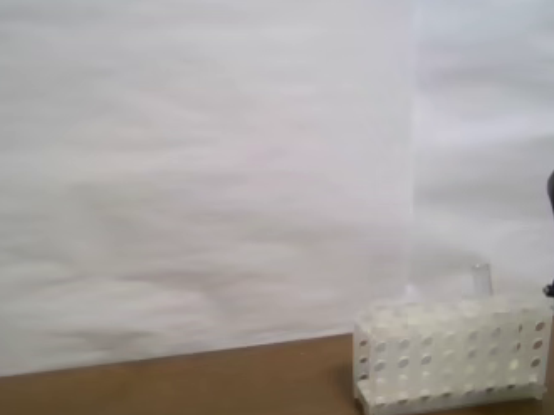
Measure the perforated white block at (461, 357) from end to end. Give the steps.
Real span: about 18.4 cm
Edges: (355, 365), (547, 351)
Span in pixels = sqrt((547 - 355)^2 + (365 - 351)^2) = 193 px
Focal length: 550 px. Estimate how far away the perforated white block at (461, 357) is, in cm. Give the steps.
Distance = focal length * real span / span in pixels = 550 * 18.4 / 193 = 52.4 cm
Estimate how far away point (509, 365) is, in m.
0.517
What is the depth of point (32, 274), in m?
0.615
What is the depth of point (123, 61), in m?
0.555
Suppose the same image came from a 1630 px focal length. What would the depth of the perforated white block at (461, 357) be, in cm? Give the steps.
Distance = focal length * real span / span in pixels = 1630 * 18.4 / 193 = 155.4 cm
